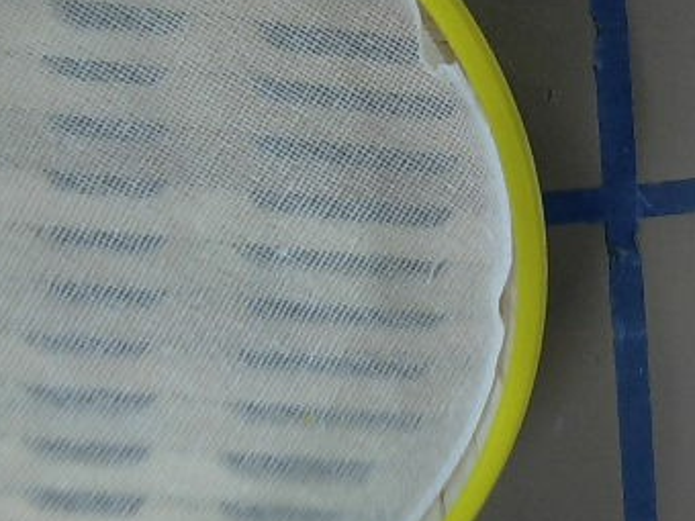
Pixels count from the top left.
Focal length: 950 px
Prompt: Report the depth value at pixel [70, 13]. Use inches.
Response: 9.3 inches

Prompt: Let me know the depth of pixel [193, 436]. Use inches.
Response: 10.2 inches

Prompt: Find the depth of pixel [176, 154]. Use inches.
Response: 9.6 inches

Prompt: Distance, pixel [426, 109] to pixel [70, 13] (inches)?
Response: 3.5 inches

